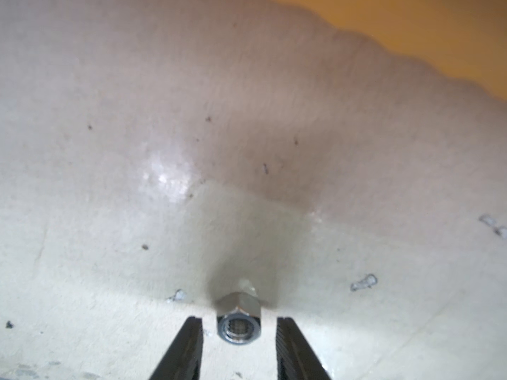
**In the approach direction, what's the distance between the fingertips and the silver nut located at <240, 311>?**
around 5 mm

